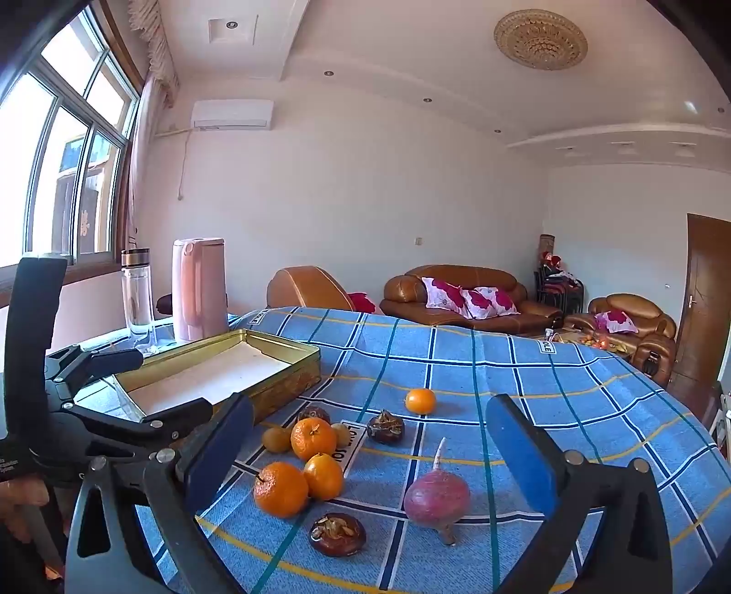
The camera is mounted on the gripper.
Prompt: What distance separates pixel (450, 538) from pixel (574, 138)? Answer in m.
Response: 4.241 meters

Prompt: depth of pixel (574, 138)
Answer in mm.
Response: 2367 millimeters

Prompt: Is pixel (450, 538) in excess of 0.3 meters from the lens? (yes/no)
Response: no

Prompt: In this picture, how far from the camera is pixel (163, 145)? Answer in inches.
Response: 69.3 inches

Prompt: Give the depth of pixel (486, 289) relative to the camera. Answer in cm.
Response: 296.3 centimeters

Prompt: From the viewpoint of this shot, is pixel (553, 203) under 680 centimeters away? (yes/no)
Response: yes

